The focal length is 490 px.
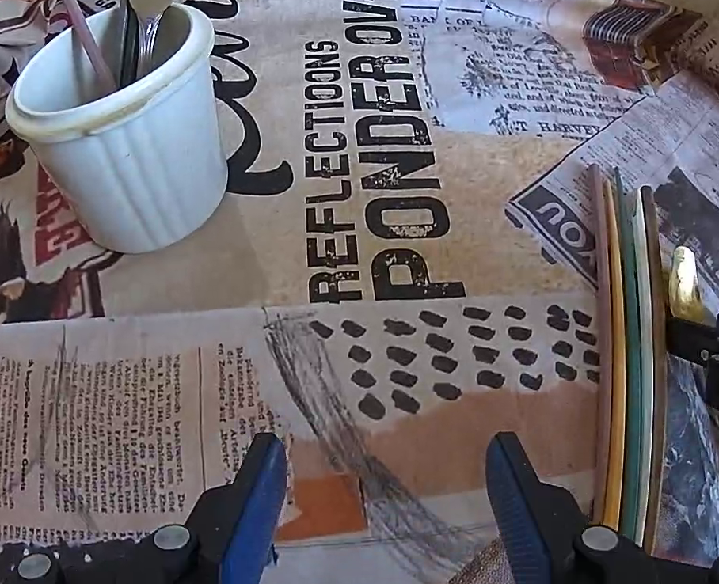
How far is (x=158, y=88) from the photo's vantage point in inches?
5.96

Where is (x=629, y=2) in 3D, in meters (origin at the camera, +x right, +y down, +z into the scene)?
(0.227, -0.255, 0.318)

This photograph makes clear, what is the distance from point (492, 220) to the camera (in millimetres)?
240

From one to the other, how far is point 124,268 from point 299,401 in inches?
4.32

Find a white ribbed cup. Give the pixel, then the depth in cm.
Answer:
[124,122], 15.1 cm

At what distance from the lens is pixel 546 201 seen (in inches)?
9.86

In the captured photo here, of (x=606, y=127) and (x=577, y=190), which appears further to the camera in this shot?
(x=606, y=127)

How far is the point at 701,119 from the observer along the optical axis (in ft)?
1.043

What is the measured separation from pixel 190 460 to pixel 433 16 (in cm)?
35.7

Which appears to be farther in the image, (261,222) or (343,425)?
(261,222)

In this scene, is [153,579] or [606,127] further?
[606,127]

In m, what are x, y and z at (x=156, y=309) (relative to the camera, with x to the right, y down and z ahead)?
(-0.092, 0.007, 0.208)

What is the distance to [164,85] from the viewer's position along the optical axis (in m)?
0.153

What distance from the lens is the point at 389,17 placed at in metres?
0.340

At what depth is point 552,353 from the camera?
207 mm

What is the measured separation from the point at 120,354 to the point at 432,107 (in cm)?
22.5

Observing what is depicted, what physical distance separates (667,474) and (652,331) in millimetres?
71

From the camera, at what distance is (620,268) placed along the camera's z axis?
22.8cm
